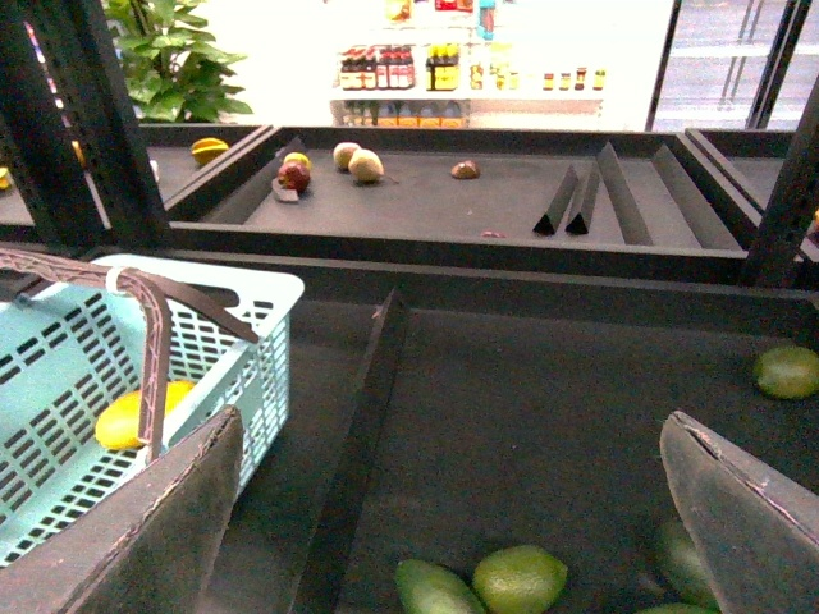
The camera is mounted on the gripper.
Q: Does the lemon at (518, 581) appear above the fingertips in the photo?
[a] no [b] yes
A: a
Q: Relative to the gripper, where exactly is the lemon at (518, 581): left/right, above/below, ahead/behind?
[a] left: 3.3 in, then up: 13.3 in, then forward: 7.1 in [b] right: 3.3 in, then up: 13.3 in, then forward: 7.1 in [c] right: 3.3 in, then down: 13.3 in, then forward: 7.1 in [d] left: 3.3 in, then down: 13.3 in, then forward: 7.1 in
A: c
